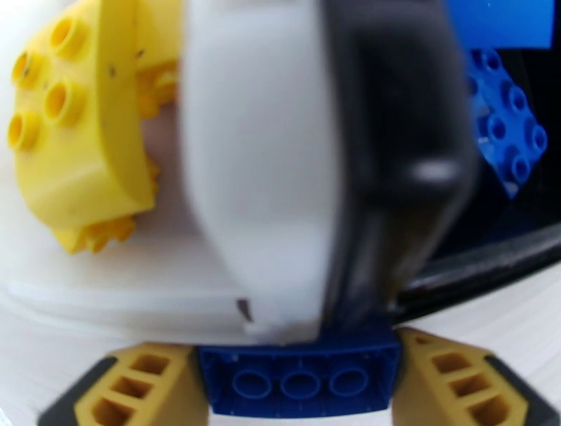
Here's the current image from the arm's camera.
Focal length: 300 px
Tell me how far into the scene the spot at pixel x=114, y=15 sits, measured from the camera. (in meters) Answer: 0.043
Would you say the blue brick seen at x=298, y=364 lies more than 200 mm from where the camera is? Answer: no
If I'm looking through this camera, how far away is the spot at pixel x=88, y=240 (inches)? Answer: 2.5
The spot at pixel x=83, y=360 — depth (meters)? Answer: 0.102
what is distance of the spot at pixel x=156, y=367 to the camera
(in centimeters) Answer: 6.9
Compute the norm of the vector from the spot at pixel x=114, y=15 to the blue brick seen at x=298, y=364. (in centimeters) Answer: 10.2
